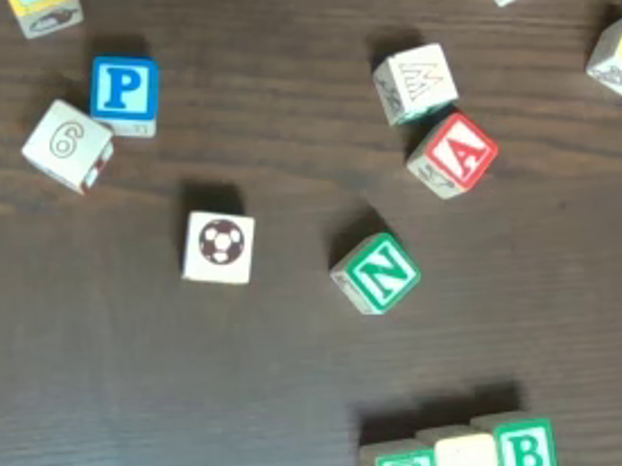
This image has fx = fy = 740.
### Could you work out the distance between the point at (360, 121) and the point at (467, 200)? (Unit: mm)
It's about 72mm.

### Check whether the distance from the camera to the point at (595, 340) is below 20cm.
No.

